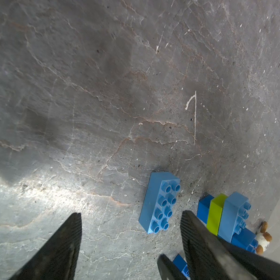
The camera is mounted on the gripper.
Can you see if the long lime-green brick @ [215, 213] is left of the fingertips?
no
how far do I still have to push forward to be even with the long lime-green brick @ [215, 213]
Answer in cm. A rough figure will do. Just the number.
10
